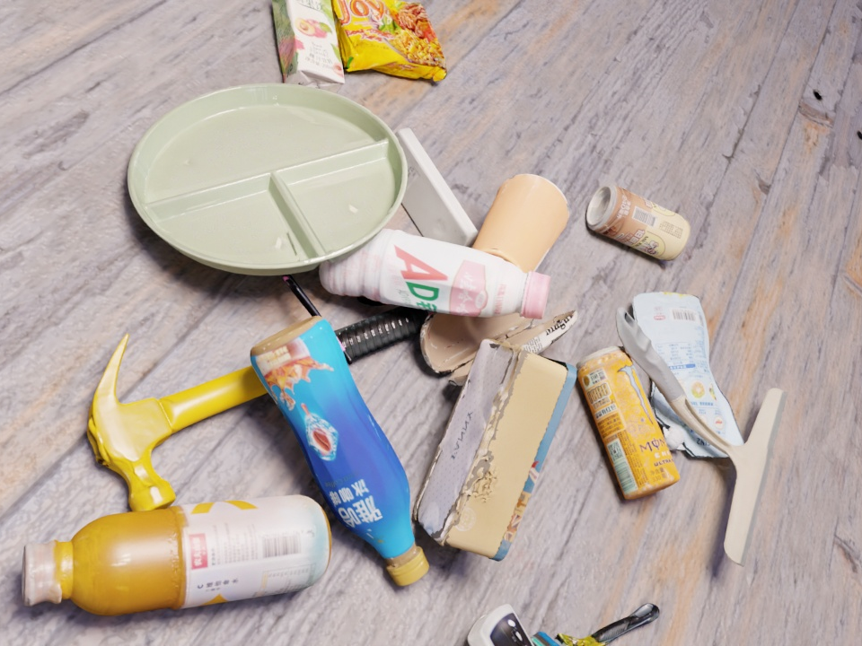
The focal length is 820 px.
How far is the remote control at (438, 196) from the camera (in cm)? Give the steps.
Edges: (395, 131), (470, 245)
True span parallel to the image plane ≈ 13.6 cm
Span in pixels = √((470 - 395)² + (245 - 131)²) = 136 px
Depth = focal length × true span / span in pixels = 820 × 13.6 / 136 = 82.0 cm
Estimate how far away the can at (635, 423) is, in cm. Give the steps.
Edges: (597, 350), (653, 492)
True span parallel to the image plane ≈ 15.3 cm
Span in pixels = √((653 - 597)² + (492 - 350)²) = 153 px
Depth = focal length × true span / span in pixels = 820 × 15.3 / 153 = 82.0 cm
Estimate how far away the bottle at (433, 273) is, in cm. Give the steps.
Edges: (321, 264), (545, 306)
True span parallel to the image plane ≈ 20.1 cm
Span in pixels = √((545 - 321)² + (306 - 264)²) = 228 px
Depth = focal length × true span / span in pixels = 820 × 20.1 / 228 = 72.3 cm
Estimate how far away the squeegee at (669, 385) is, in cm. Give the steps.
Edges: (621, 309), (744, 559)
True span parallel to the image plane ≈ 28.6 cm
Span in pixels = √((744 - 621)² + (559 - 309)²) = 279 px
Depth = focal length × true span / span in pixels = 820 × 28.6 / 279 = 84.1 cm
